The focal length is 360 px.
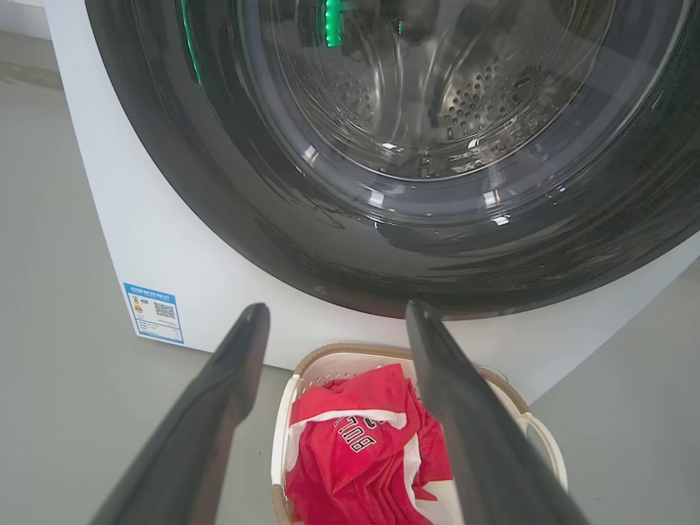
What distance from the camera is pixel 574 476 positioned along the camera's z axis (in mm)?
559

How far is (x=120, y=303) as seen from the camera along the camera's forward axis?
0.63m

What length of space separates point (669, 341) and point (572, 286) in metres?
0.85

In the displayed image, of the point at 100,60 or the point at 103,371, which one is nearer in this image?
the point at 100,60

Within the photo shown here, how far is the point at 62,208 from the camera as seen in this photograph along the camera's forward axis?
0.78 meters

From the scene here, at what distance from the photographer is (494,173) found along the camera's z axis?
1.165 feet

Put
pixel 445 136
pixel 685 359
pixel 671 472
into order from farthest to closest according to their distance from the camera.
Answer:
1. pixel 685 359
2. pixel 671 472
3. pixel 445 136

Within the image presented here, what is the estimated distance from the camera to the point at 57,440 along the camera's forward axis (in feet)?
1.46

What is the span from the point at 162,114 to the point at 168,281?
0.25m

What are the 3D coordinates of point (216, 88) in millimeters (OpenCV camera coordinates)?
(-110, -143, 296)

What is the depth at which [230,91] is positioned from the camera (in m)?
0.30

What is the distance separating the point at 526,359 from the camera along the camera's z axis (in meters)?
0.47

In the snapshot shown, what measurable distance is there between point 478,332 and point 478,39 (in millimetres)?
316

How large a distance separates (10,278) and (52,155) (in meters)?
0.45

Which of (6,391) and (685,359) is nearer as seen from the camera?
(6,391)

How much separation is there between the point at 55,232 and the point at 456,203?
0.82 meters

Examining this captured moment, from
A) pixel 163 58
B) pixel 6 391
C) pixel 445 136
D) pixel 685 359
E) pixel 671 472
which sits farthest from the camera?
pixel 685 359

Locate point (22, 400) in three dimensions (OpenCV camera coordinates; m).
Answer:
(-0.468, 0.197, 0.471)

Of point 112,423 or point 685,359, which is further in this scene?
point 685,359

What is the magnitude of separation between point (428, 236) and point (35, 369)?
60.8 centimetres

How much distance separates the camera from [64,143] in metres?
0.96

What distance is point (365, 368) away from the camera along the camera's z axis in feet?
1.55

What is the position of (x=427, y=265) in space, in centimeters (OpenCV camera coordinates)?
(7.7, 0.4, 35.8)
